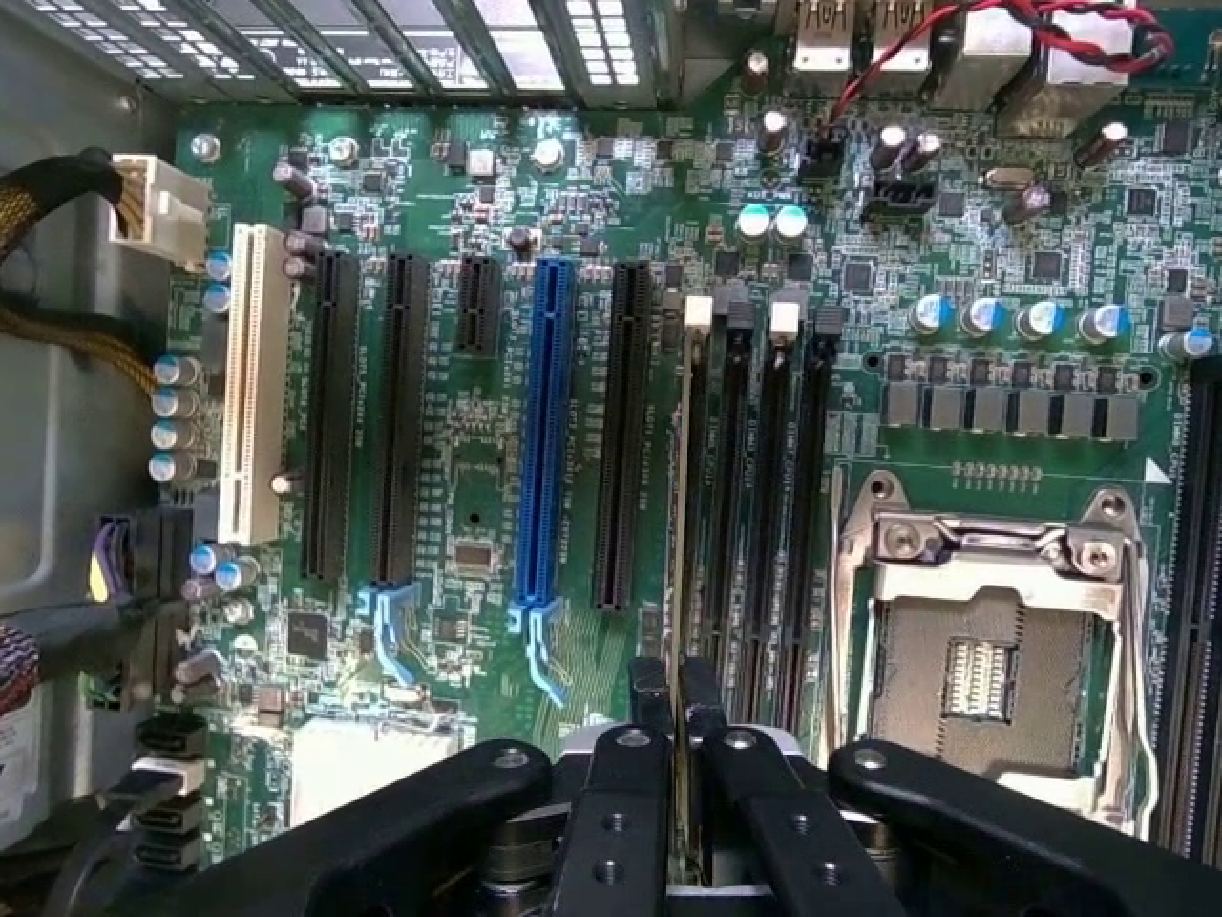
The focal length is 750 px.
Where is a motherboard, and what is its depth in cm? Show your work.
Pixel: (541, 396)
Opposite edges: (155, 476), (1190, 448)
Apparent size = sqrt((1190 - 155)**2 + (476 - 448)**2) = 1035 px
Actual size ~ 27.1 cm
Distance from the camera = focal length * actual size / apparent size = 750 * 27.1 / 1035 = 19.6 cm
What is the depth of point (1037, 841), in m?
0.08
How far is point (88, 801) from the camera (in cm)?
21.2
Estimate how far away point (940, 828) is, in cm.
9.2
